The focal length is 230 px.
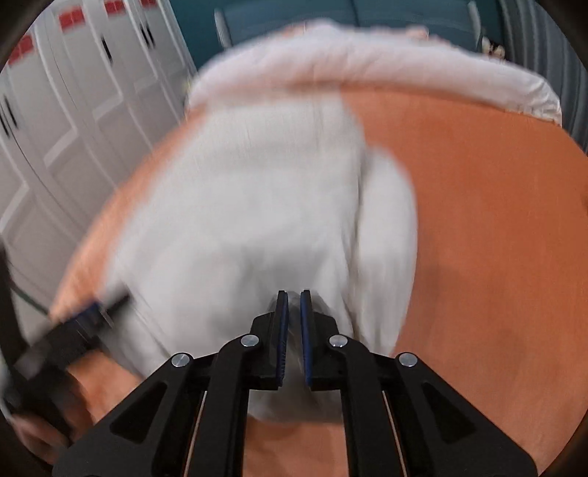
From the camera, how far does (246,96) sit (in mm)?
667

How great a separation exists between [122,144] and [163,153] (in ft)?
2.489

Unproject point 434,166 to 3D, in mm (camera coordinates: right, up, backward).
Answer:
(206, 105, -271)

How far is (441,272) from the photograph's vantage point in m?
0.179

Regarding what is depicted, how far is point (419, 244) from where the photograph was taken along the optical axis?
0.670ft

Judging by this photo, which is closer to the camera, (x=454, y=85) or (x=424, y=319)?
(x=424, y=319)

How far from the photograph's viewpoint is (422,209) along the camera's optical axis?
0.230 m

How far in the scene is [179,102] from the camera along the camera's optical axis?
1.337 meters

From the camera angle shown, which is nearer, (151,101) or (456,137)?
(456,137)

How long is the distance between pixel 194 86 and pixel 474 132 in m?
0.943

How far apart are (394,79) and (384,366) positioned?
689 mm

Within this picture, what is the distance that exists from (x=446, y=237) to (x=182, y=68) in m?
2.023

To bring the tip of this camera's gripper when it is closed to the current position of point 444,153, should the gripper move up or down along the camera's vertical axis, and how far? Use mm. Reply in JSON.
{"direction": "up", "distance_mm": 172}

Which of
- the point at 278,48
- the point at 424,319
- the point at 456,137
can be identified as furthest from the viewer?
the point at 278,48

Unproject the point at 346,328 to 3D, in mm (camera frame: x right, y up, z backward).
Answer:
(28, -48, -112)

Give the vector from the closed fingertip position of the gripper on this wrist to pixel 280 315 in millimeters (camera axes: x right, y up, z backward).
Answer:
(-6, 4, 36)

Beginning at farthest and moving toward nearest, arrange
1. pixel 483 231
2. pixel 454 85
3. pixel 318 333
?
1. pixel 454 85
2. pixel 483 231
3. pixel 318 333

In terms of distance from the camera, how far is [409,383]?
0.051 meters

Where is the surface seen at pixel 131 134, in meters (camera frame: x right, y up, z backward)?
(-0.973, 0.632, -1.000)

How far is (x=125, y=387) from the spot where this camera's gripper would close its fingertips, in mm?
240

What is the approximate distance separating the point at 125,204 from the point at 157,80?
1330mm

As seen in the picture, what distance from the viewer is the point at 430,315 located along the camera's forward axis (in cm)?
15.9

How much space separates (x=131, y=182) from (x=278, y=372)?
25.97 inches

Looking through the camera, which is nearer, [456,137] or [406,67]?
[456,137]

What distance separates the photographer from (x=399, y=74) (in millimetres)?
454

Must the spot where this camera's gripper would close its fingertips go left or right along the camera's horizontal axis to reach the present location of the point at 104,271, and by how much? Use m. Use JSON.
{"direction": "left", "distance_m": 0.336}

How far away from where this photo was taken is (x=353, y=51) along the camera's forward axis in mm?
462
